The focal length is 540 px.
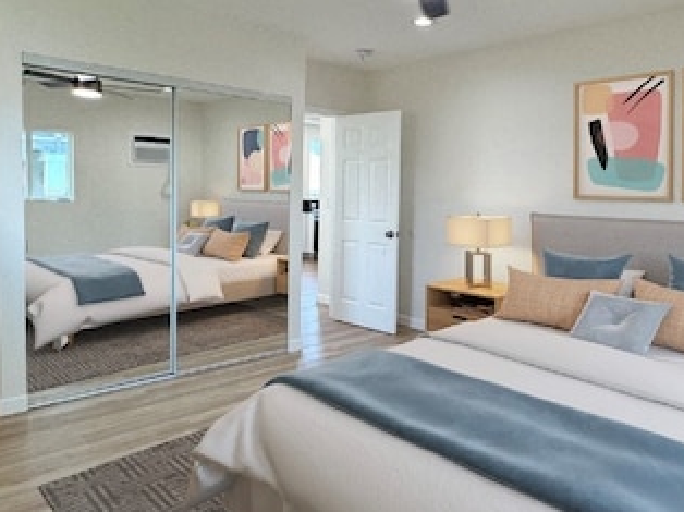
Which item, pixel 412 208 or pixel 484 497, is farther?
pixel 412 208

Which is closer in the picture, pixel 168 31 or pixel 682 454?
pixel 682 454

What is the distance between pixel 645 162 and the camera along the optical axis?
11.5ft

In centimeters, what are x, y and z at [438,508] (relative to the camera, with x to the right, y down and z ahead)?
(29, 71, 155)

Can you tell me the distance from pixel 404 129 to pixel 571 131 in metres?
1.77

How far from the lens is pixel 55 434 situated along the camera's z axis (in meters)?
3.25

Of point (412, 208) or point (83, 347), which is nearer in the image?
point (83, 347)

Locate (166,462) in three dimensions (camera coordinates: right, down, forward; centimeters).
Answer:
(-85, 103, 291)

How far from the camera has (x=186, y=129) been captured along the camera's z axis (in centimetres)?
407

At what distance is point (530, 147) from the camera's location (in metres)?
4.19

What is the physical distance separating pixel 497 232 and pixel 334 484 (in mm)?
2779

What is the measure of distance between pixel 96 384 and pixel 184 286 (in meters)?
0.90

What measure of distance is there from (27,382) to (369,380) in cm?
246

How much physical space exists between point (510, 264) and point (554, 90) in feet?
4.77

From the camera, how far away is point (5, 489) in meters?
2.73

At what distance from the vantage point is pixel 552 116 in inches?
158

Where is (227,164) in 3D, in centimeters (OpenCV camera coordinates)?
(-88, -75, 440)

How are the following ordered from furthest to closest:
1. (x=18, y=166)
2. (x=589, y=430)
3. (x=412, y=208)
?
(x=412, y=208)
(x=18, y=166)
(x=589, y=430)

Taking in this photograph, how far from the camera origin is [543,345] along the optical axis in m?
2.57

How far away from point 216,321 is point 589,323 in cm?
314

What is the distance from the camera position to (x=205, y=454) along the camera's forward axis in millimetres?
2279

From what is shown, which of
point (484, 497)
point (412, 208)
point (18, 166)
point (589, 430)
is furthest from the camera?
point (412, 208)

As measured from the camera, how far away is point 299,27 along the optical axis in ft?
13.4
